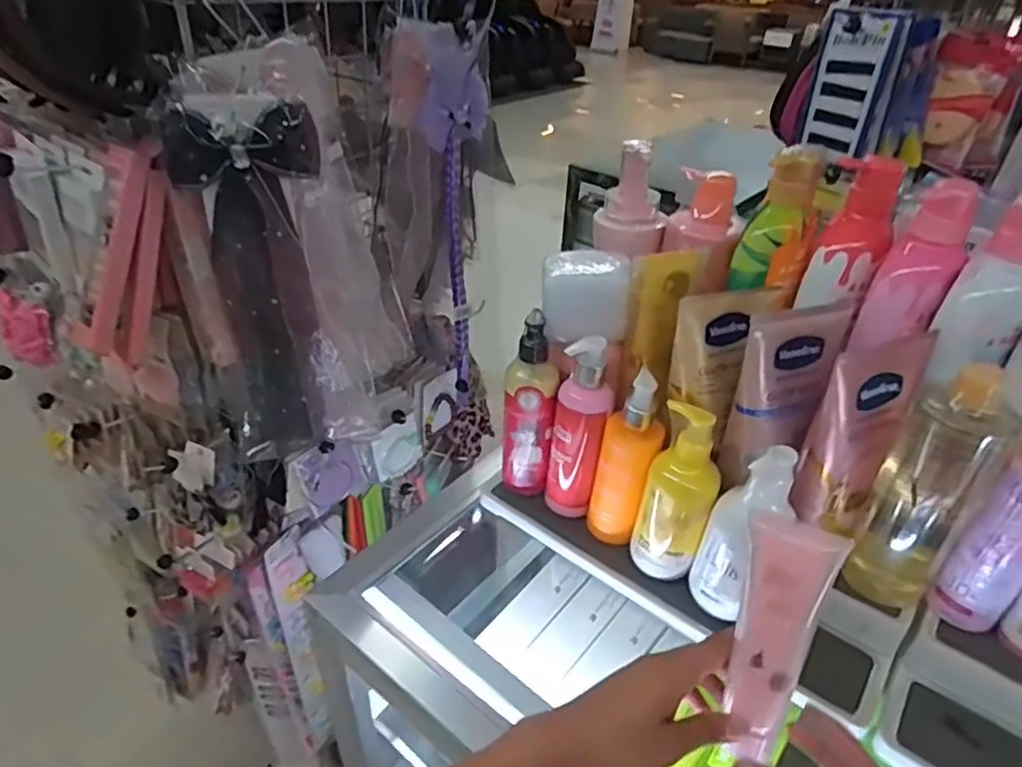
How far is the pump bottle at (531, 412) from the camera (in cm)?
59.6
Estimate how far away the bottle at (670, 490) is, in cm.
52.1
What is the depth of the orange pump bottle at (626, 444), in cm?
55.3
